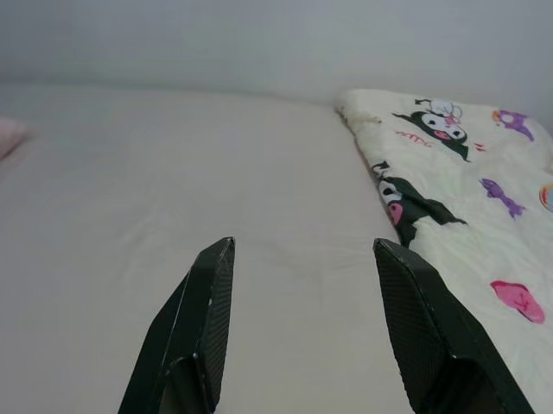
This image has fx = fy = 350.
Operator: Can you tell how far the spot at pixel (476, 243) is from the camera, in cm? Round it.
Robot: 57 cm
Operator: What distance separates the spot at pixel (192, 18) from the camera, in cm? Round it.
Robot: 87 cm
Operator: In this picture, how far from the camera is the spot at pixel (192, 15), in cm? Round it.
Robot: 86 cm
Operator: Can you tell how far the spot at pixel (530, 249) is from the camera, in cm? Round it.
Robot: 61 cm
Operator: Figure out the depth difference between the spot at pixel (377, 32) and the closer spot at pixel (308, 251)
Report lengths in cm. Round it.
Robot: 38 cm
